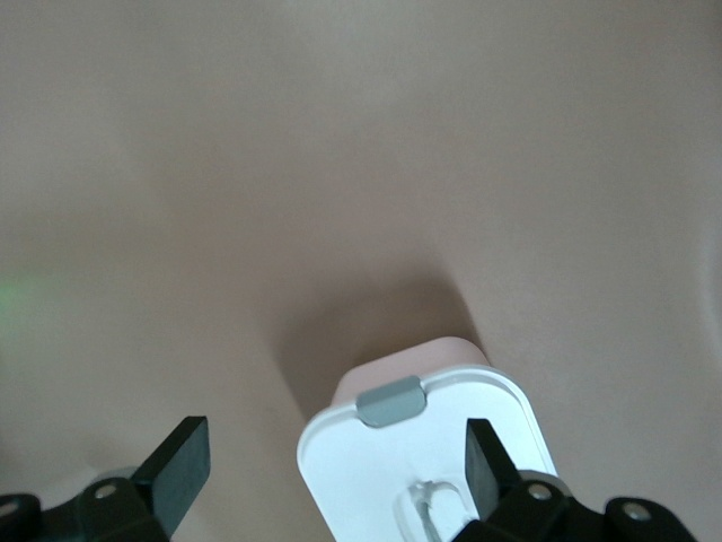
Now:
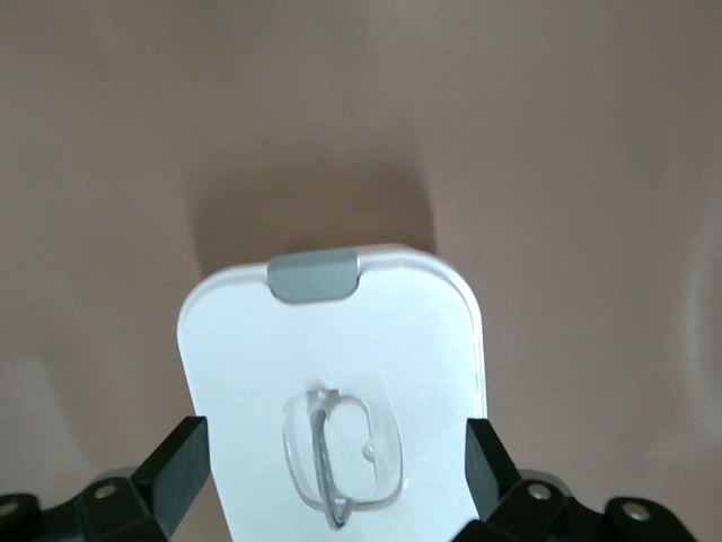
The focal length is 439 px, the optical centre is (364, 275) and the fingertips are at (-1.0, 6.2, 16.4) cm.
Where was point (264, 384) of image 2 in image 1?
[374, 490]
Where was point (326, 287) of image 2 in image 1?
[403, 410]
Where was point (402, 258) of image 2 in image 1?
[455, 373]
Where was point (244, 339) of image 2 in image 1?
[351, 461]
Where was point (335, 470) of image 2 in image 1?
out of view
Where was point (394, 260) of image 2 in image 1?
[449, 377]
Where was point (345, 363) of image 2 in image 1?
[432, 460]
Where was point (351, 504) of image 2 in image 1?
out of view
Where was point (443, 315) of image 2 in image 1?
[498, 409]
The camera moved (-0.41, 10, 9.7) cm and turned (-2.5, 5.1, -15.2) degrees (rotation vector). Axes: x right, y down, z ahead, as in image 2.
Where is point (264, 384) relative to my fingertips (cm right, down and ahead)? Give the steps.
Same point in image 1: (374, 490)
Lens distortion: small
Without the rotation = (374, 490) rotated by (2.5, -5.1, 15.2) degrees = (282, 459)
Shift in y = 459 - 384 = 75 px
Pixels from centre = 459 - 275 = 184 px
Depth = (focal length * move down - pixels from centre * move ahead) / shift = (439 * 10 - 184 * 9.7) / 75 = (4390 - 1784.8) / 75 = 2605.2 / 75 = 34.7 cm
Right of the camera = (x - centre x) * depth / focal length = (264 - 364) * 34.7 / 439 = -7.9 cm
Down from the camera = (y - centre y) * depth / focal length = (384 - 275) * 34.7 / 439 = 8.6 cm
Offset = (right, down, depth) - fingertips = (-7.9, 8.6, 34.7) - (-1.0, 6.2, 16.4) = (-6.9, 2.4, 18.3) cm
Between the fingers? no
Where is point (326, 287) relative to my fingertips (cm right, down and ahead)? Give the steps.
Same point in image 1: (403, 410)
Lens distortion: small
Without the rotation = (403, 410) rotated by (2.5, -5.1, 15.2) degrees = (330, 390)
Shift in y = 390 - 287 = 103 px
Pixels from centre = 390 - 275 = 115 px
Depth = (focal length * move down - pixels from centre * move ahead) / shift = (439 * 10 - 115 * 9.7) / 103 = (4390 - 1115.5) / 103 = 3274.5 / 103 = 31.8 cm
Right of the camera = (x - centre x) * depth / focal length = (326 - 364) * 31.8 / 439 = -2.8 cm
Down from the camera = (y - centre y) * depth / focal length = (287 - 275) * 31.8 / 439 = 0.9 cm
Offset = (right, down, depth) - fingertips = (-2.8, 0.9, 31.8) - (-1.0, 6.2, 16.4) = (-1.8, -5.3, 15.4) cm
Between the fingers? no
